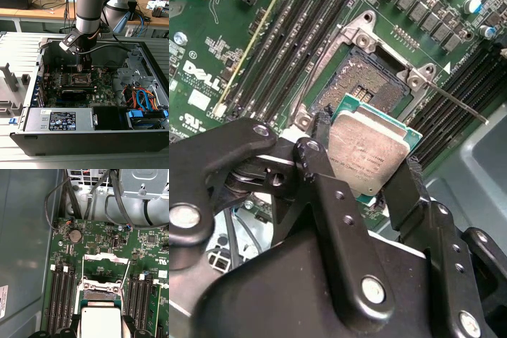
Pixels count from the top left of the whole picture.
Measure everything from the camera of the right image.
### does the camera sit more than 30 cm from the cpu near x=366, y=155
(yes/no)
No.

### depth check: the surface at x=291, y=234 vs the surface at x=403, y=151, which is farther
surface at x=403, y=151

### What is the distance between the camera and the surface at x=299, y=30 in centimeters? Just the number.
18.5

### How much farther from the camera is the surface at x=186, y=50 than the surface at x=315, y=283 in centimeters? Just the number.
12.5

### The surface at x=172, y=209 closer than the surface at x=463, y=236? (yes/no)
Yes.

